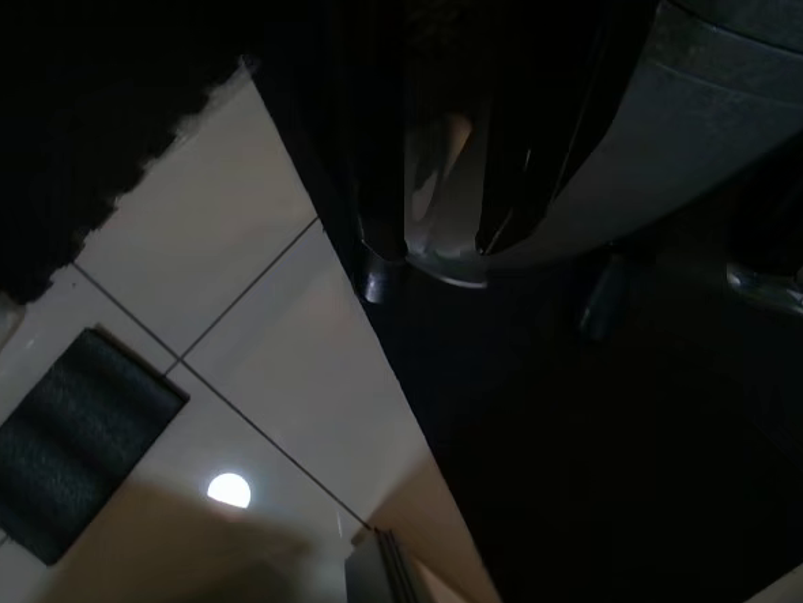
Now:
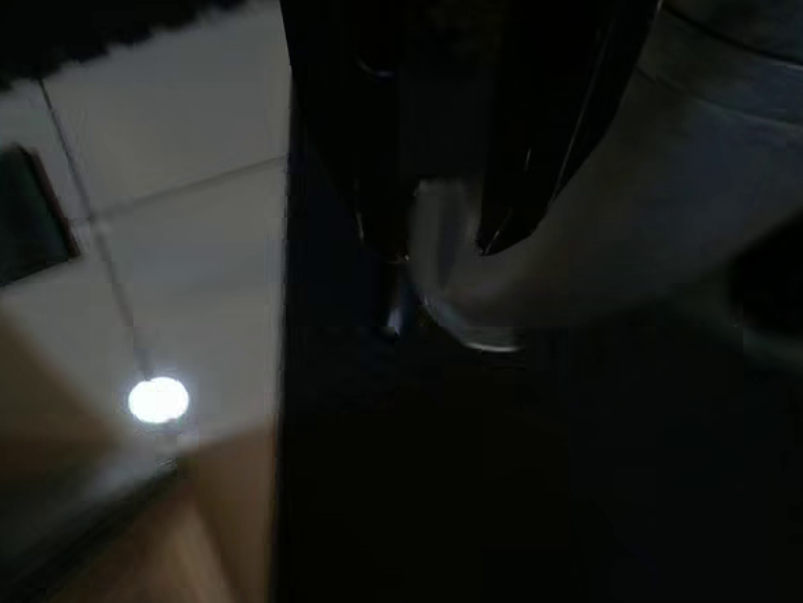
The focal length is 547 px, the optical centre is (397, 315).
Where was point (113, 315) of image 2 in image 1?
[241, 430]
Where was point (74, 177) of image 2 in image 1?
[146, 331]
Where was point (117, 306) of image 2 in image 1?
[241, 421]
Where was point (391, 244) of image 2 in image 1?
on the gripper
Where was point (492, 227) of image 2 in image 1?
on the gripper
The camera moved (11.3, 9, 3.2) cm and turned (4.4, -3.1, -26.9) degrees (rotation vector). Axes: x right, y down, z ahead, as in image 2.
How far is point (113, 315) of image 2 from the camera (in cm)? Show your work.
Same point in image 1: (241, 430)
Lens distortion: small
Without the rotation = (241, 430) rotated by (-4.4, 3.1, 26.9) degrees = (225, 394)
Parallax in x = 225 - 113 = 112 px
Pixels from centre = 225 - 397 = -172 px
Depth = (focal length * move right - pixels from centre * move ahead) / parallax = (547 * 11.3 - (-172) * 3.2) / 112 = (6181.1 - (-550.4)) / 112 = 6731.5 / 112 = 60.1 cm
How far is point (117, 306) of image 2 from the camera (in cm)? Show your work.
Same point in image 1: (241, 421)
Lens distortion: small
Without the rotation = (241, 421) rotated by (-4.4, 3.1, 26.9) degrees = (229, 386)
Parallax in x = 229 - 117 = 112 px
Pixels from centre = 229 - 397 = -168 px
Depth = (focal length * move right - pixels from centre * move ahead) / parallax = (547 * 11.3 - (-168) * 3.2) / 112 = (6181.1 - (-537.6)) / 112 = 6718.7 / 112 = 60.0 cm
